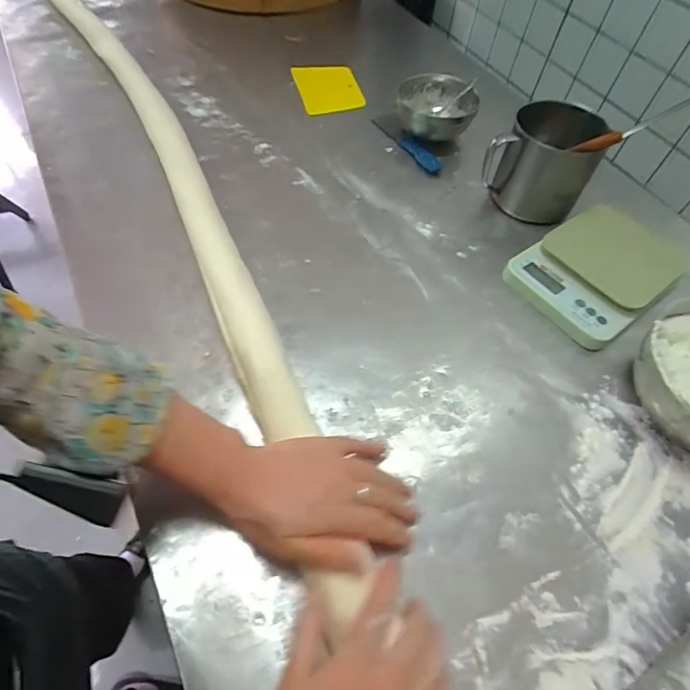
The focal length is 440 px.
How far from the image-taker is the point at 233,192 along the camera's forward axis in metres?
0.621

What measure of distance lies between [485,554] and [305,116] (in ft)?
2.289

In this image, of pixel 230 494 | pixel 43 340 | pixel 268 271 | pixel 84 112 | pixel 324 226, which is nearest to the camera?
pixel 43 340

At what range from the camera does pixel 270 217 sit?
23.27 inches

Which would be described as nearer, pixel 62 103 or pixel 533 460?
pixel 533 460

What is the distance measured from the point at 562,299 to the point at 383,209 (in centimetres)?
26.3

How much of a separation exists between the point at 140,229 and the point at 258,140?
0.244m

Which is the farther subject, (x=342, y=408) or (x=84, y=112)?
(x=84, y=112)

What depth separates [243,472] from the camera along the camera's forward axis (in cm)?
32.8

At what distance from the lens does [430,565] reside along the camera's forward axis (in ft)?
1.218

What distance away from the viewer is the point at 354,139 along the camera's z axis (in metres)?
0.712

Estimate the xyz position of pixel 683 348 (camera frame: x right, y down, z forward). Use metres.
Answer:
(0.356, 0.003, 0.463)

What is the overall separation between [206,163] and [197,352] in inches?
13.40

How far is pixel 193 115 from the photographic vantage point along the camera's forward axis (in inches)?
28.89

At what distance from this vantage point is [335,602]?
12.46 inches

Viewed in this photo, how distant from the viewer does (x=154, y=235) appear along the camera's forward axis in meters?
0.574

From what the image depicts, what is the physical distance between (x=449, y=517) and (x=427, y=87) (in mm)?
643

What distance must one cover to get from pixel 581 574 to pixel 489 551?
0.078 metres

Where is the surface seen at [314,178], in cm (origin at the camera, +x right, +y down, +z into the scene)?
(-4.6, -24.8, 65.2)

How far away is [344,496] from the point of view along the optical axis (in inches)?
13.34

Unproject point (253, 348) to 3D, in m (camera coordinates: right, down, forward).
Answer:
(-0.089, 0.003, 0.426)

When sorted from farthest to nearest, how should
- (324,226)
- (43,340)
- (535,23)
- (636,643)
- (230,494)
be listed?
(535,23), (324,226), (636,643), (230,494), (43,340)

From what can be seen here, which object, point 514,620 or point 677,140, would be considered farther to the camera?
point 677,140
